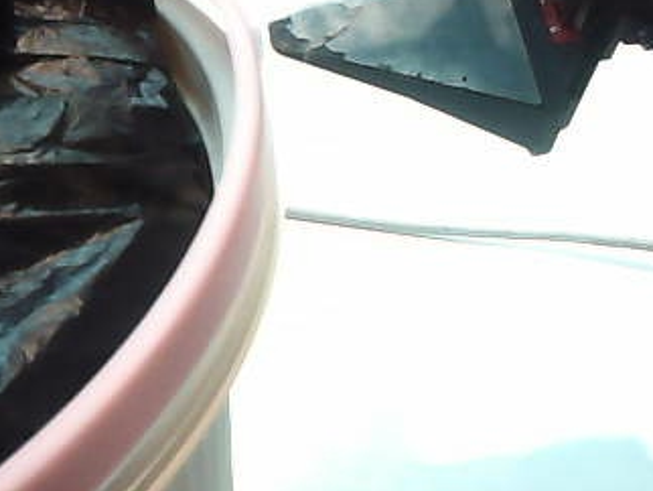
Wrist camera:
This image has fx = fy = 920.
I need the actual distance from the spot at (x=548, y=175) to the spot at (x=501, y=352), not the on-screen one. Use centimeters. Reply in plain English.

Measured in 3D, the distance from the spot at (x=548, y=175) to the spot at (x=501, y=352) is 14.6 centimeters.

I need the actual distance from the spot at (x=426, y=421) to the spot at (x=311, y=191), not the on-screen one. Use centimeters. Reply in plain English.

Measured in 3D, the distance from the spot at (x=426, y=421) to the spot at (x=311, y=191) is 17.9 centimeters.

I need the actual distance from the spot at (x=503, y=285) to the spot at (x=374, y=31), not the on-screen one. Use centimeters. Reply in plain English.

Measured in 3D, the distance from the spot at (x=503, y=285) to the spot at (x=374, y=31) is 29.9 centimeters.

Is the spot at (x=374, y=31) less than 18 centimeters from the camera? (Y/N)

N

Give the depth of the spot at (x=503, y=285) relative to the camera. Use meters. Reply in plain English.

The distance between the lens and the spot at (x=503, y=285) is 0.525 meters.

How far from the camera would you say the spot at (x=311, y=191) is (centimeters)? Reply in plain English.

Looking through the camera, the spot at (x=311, y=191) is about 58.2 centimeters away.

